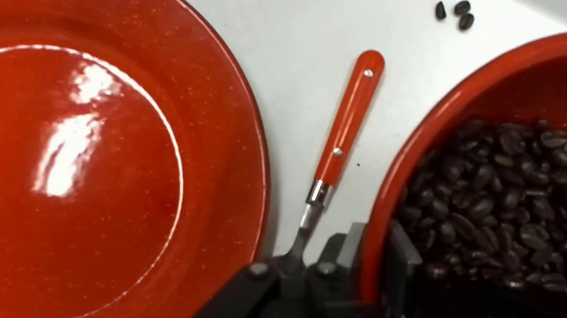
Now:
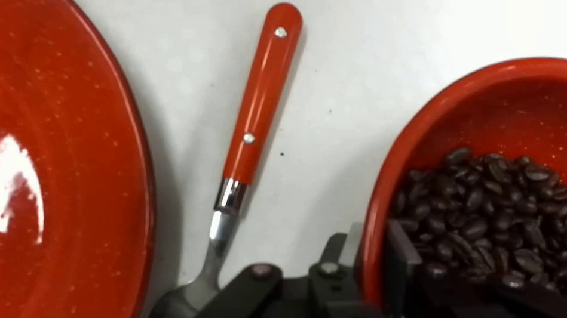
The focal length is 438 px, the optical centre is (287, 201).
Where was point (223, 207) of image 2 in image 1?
[312, 201]
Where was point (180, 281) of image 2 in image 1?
[275, 253]
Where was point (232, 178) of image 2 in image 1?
[321, 180]
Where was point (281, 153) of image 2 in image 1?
[357, 164]
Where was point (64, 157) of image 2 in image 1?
[201, 153]
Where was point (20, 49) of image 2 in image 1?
[179, 72]
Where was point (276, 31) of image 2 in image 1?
[365, 72]
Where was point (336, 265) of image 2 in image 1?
on the gripper
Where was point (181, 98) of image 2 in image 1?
[286, 115]
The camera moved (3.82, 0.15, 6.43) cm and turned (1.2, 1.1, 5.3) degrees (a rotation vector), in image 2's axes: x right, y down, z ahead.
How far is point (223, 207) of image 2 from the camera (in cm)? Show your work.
Same point in image 1: (312, 201)
Lens distortion: small
Corrected for the turn = (312, 201) rotated by (-1.2, -1.1, -5.3) degrees = (304, 208)
Parallax in x = 304 - 223 = 81 px
Pixels from centre = 304 - 287 = 17 px
Depth = (focal length * move right - pixels from centre * move ahead) / parallax = (438 * 3.82 - 17 * 6.43) / 81 = (1673.16 - 109.31) / 81 = 1563.85 / 81 = 19.3 cm
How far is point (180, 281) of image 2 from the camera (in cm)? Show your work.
Same point in image 1: (275, 253)
Lens distortion: small
Corrected for the turn = (275, 253) rotated by (-1.2, -1.1, -5.3) degrees = (272, 264)
Parallax in x = 272 - 180 = 92 px
Pixels from centre = 272 - 287 = -15 px
Depth = (focal length * move right - pixels from centre * move ahead) / parallax = (438 * 3.82 - (-15) * 6.43) / 92 = (1673.16 - (-96.45)) / 92 = 1769.61 / 92 = 19.2 cm
